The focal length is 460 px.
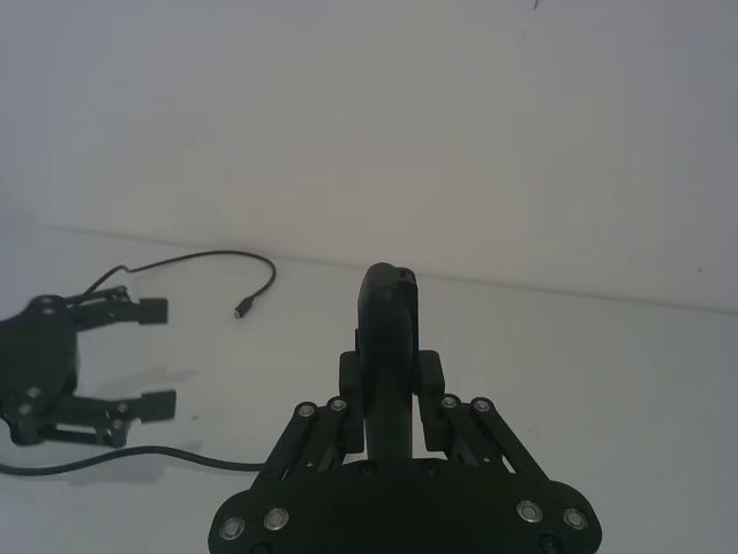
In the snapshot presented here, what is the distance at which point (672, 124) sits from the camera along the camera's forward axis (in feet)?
1.498

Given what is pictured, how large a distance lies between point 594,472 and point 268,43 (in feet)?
1.690

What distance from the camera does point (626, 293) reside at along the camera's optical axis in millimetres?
563

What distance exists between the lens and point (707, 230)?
1.657ft

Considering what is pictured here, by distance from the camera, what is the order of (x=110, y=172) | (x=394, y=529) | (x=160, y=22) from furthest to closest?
(x=110, y=172) → (x=160, y=22) → (x=394, y=529)

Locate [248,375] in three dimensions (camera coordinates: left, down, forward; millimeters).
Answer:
(116, 93, 427)

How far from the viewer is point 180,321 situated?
49.1 cm

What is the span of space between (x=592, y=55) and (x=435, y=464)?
1.523ft

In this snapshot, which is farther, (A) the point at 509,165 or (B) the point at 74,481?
(A) the point at 509,165

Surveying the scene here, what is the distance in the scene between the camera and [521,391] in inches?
16.55

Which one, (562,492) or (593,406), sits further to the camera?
(593,406)

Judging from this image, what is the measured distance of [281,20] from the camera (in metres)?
0.473

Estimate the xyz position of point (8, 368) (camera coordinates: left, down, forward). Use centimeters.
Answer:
(17.8, 4.5, 22.0)

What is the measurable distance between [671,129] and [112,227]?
0.720 metres

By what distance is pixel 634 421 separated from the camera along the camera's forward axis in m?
0.395

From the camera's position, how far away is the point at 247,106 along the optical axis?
529 mm

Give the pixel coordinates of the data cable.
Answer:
(173, 451)

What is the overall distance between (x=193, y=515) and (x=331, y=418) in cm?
23.7
